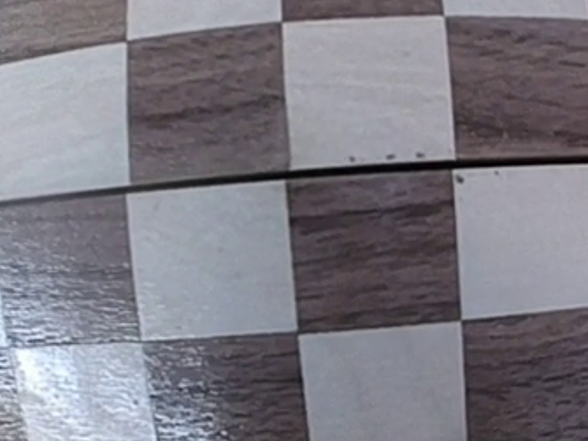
> What's the range from the camera to the surface at column 21, row 245 in millimeters?
113 millimetres
> Give the depth of the surface at column 197, row 283 relative to the camera. Measure in millimeters.
110 millimetres
> Estimate the distance that separates the surface at column 541, row 248 and the surface at column 21, row 245. Measure in millimeters.
102 millimetres
